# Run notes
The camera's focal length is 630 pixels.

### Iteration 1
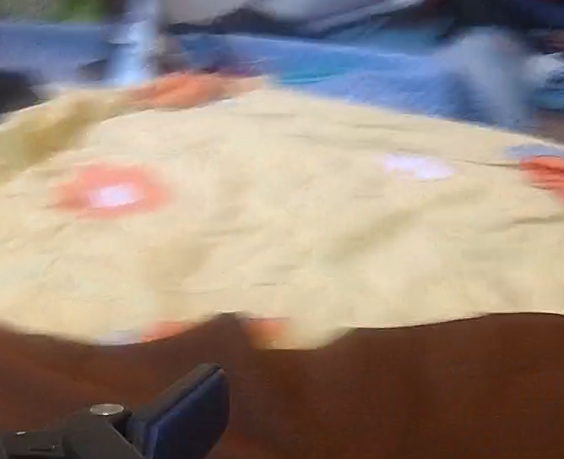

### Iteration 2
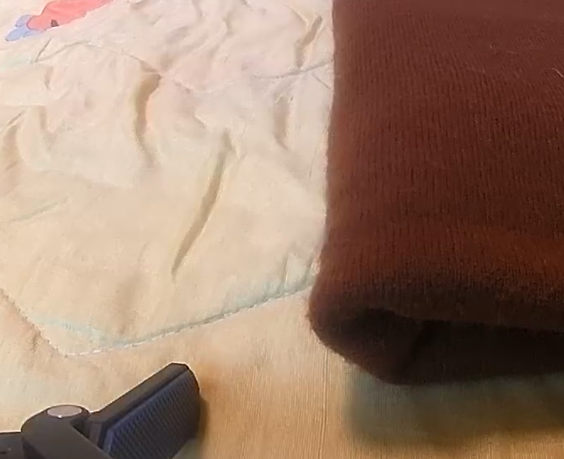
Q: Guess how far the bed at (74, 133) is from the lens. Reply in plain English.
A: Approximately 10.6 inches.
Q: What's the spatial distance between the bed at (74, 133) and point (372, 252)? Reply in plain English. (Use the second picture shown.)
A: Close to 6.7 inches.
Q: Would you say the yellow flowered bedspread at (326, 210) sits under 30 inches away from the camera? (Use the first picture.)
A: Yes
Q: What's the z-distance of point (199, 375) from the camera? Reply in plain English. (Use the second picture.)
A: Looks like 6.8 inches.
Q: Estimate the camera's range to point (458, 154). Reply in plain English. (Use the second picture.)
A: 6.8 inches, roughly.
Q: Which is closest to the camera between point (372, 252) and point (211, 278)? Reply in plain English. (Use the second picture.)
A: Point (372, 252), I think.
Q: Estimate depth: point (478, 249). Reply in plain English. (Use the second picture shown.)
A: Roughly 5.9 inches.
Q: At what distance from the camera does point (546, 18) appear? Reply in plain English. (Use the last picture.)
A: Roughly 10.0 inches.
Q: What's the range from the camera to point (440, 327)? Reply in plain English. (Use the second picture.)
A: 6.3 inches from the camera.
